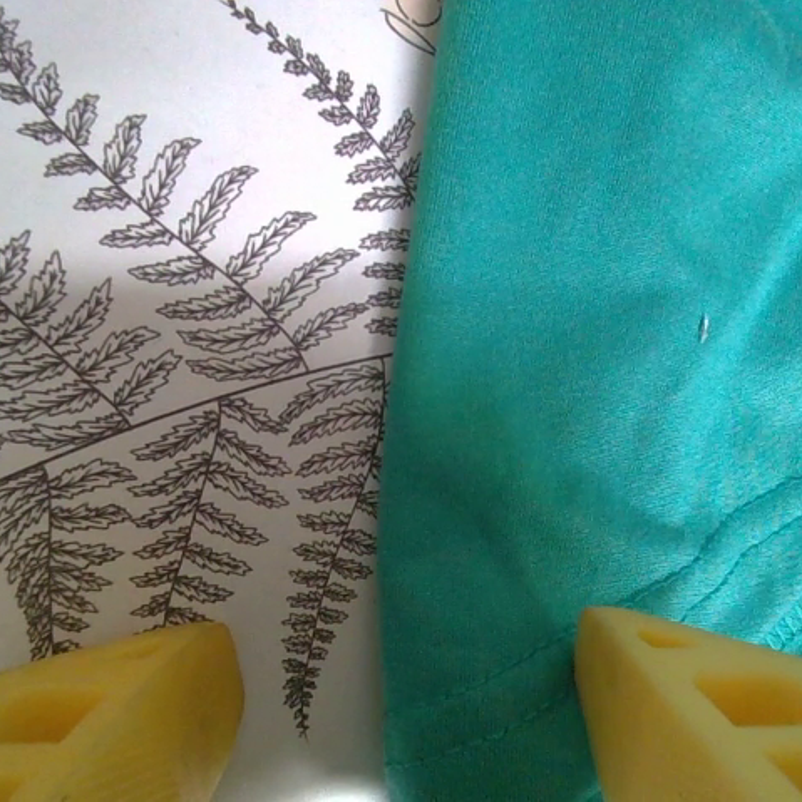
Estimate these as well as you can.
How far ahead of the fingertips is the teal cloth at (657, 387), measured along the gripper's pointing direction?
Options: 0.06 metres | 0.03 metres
0.03 metres

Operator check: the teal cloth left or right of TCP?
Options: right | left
right

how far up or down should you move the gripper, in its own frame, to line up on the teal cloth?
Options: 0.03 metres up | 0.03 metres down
0.03 metres up

